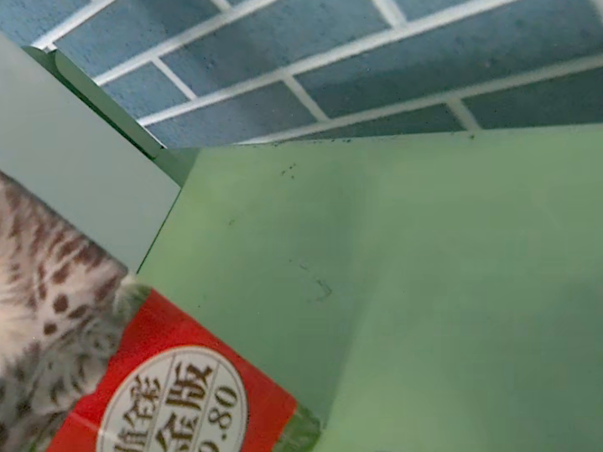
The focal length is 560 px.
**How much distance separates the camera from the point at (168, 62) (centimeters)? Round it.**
From the lens, the point at (168, 62) is about 32 cm away.

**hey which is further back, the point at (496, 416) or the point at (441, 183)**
Of the point at (496, 416) and the point at (441, 183), the camera is farther from the point at (441, 183).

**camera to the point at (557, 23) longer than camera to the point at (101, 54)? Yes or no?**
no

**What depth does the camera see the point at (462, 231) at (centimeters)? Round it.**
The image puts the point at (462, 231) at a depth of 16 cm.

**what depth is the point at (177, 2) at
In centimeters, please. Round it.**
The distance from the camera to the point at (177, 2) is 27 cm.

